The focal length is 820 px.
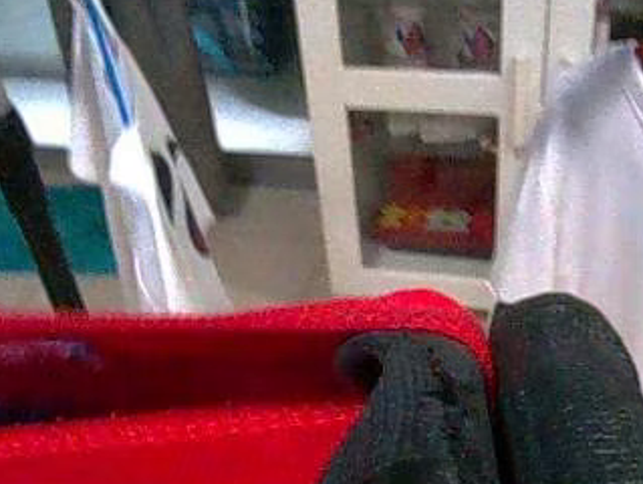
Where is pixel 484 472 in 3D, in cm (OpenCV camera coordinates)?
(1.3, 1.9, 6.4)

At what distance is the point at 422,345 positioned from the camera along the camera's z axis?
3.31 inches

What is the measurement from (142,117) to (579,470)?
0.45m

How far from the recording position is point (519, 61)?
113.0 cm

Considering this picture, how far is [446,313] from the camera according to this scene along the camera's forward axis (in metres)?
0.10

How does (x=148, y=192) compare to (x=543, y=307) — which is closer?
(x=543, y=307)

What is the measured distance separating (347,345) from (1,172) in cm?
58.2

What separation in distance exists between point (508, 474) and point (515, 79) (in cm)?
113.5

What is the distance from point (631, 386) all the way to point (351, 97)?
1.21 meters

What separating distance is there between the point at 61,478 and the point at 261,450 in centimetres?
2.6

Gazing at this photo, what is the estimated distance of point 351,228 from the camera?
1390 millimetres

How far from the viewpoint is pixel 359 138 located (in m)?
1.34

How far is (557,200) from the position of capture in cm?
51.9

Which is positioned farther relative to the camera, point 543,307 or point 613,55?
point 613,55

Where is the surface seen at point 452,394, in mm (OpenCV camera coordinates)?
(12, 14, 72)

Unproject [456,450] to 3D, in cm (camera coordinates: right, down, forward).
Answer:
(1.1, 1.7, 6.4)

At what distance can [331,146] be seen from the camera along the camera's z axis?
4.309 ft

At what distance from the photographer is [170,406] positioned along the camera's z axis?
0.11m

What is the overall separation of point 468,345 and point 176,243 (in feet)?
1.25

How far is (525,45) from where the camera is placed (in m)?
1.12
